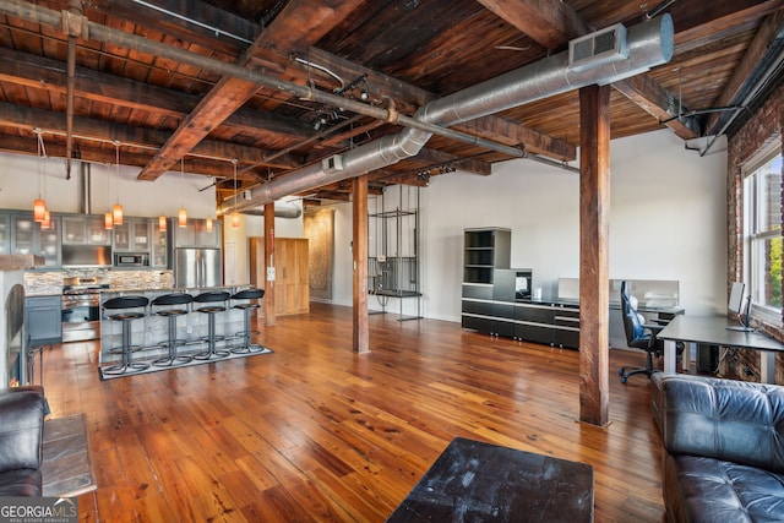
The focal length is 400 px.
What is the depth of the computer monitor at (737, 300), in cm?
436.7
